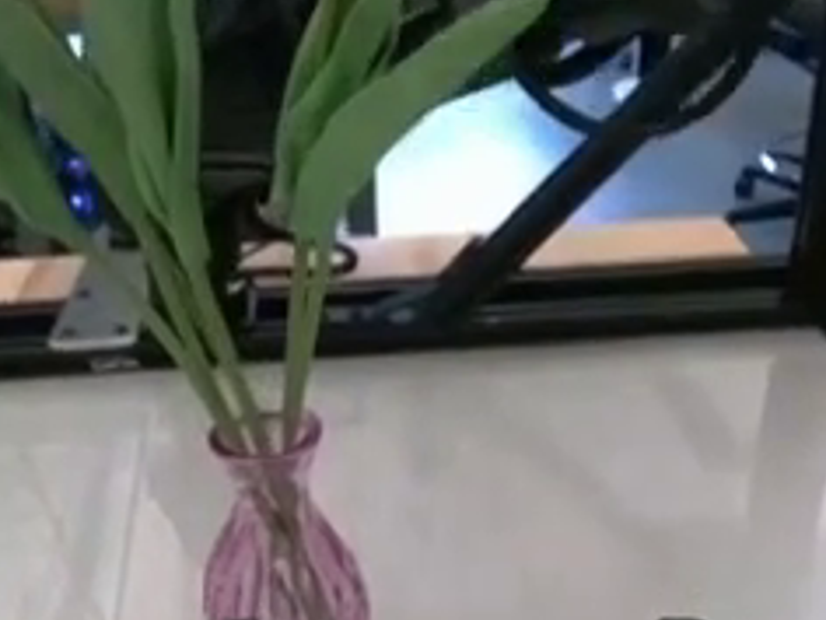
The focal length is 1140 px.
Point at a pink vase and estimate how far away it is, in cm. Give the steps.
Location: (281, 583)
Edges: (205, 588), (351, 551)
Span in the image = sqrt((351 - 205)^2 + (588 - 551)^2) = 151 px
Physical span ≈ 5.3 cm
Depth = focal length * physical span / span in the image = 1140 * 5.3 / 151 = 40.0 cm
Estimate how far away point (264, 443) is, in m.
0.365
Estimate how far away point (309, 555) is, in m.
0.392
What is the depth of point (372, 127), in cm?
27.7
